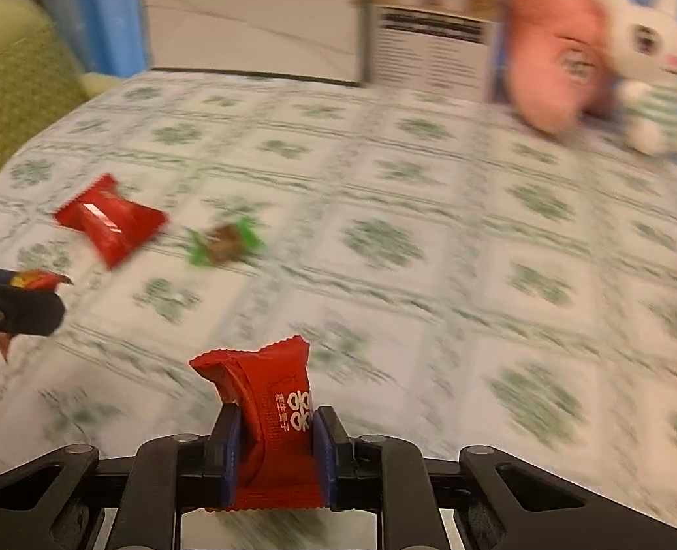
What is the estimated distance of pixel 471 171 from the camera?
0.374 meters

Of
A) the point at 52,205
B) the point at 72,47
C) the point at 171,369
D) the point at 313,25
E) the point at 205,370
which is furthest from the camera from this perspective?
the point at 72,47

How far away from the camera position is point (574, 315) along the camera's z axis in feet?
0.860

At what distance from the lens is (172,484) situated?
73 mm

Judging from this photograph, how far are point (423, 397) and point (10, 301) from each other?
17.9 cm

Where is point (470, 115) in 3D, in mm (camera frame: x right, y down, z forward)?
(134, -158, 461)

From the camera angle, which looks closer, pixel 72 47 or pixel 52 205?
pixel 52 205

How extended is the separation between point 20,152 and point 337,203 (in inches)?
12.39

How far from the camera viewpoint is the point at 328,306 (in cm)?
26.0

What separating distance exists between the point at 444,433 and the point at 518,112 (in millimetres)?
392

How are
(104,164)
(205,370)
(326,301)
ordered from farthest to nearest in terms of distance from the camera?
(104,164), (326,301), (205,370)

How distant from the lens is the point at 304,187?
1.136ft

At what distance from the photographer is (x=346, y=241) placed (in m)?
0.303

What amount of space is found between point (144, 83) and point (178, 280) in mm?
361

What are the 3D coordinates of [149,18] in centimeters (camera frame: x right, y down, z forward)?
(-21.8, -31.6, 50.6)

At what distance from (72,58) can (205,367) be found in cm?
131.2

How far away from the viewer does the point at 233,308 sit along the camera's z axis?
0.257 meters

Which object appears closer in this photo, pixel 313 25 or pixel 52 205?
pixel 52 205

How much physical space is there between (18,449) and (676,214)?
497 mm

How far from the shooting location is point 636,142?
422 millimetres

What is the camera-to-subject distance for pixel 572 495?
0.230 feet

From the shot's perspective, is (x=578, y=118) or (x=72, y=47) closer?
(x=578, y=118)

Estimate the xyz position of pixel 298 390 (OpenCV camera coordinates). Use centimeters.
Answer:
(-1.2, 3.5, 14.7)
